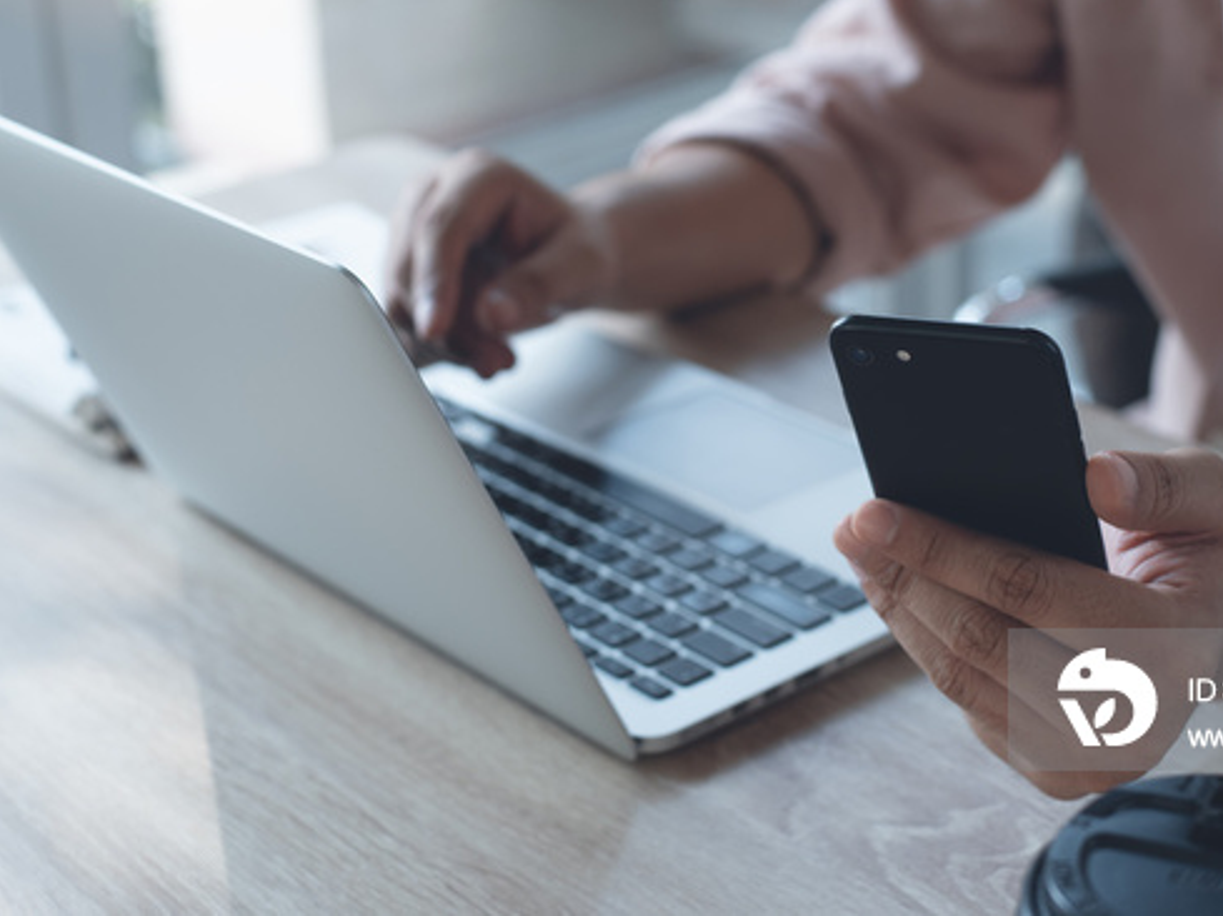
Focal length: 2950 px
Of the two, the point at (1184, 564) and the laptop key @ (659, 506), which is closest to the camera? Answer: point at (1184, 564)
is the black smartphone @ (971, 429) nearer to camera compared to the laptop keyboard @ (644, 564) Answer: yes
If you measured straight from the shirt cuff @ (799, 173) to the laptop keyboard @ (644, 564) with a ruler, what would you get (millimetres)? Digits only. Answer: 346
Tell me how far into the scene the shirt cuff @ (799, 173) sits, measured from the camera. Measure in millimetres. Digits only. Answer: 1373
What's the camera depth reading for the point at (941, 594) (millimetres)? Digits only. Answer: 919
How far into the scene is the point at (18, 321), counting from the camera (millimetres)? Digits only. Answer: 1329
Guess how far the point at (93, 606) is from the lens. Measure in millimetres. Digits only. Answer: 1097
